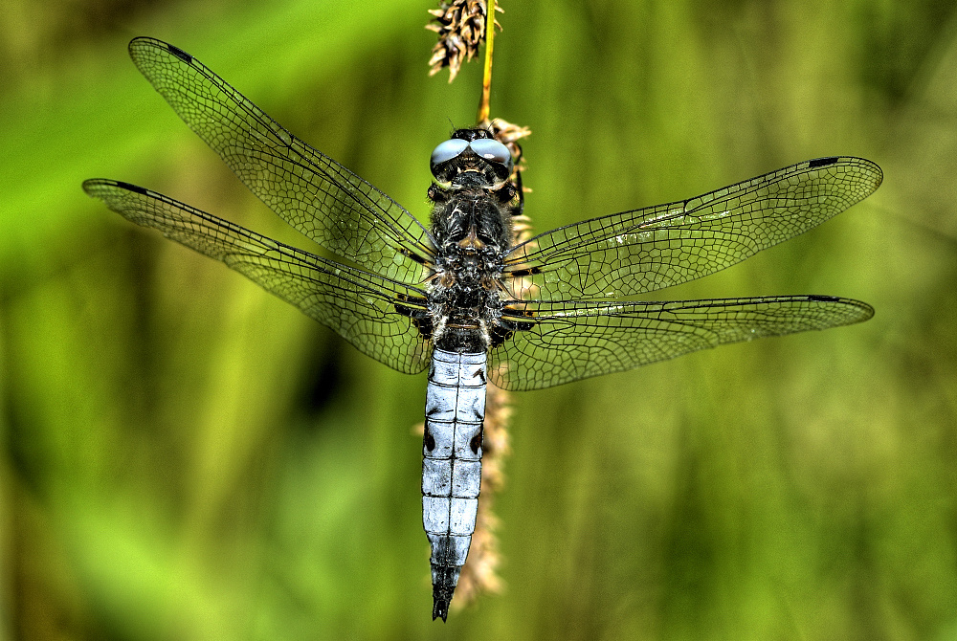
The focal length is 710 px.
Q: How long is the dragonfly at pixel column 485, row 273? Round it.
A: 3in
